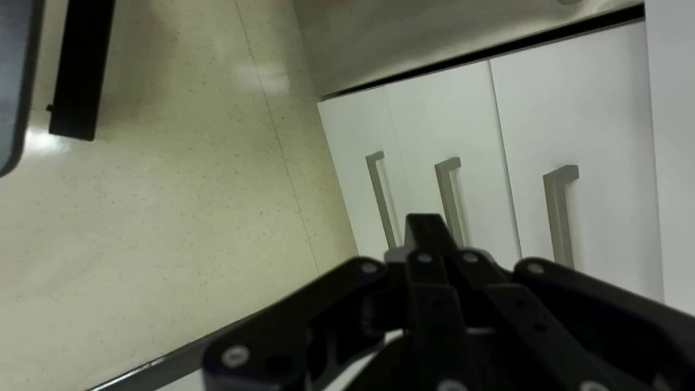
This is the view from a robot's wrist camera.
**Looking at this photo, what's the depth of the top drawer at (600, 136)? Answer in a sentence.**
Seen from the camera, the top drawer at (600, 136) lies at a depth of 0.341 meters.

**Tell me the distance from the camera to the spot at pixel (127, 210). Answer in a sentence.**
The spot at pixel (127, 210) is at a depth of 0.871 meters.

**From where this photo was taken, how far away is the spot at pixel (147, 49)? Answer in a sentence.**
In this image, the depth of the spot at pixel (147, 49) is roughly 0.843 meters.

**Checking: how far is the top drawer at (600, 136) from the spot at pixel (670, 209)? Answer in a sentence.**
The estimated distance from the spot at pixel (670, 209) to the top drawer at (600, 136) is 0.078 meters.

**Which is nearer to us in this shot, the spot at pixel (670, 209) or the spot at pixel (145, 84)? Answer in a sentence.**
Out of the spot at pixel (670, 209) and the spot at pixel (145, 84), closest to the camera is the spot at pixel (670, 209).

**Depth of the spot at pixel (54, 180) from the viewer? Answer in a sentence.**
The camera is separated from the spot at pixel (54, 180) by 0.806 meters.

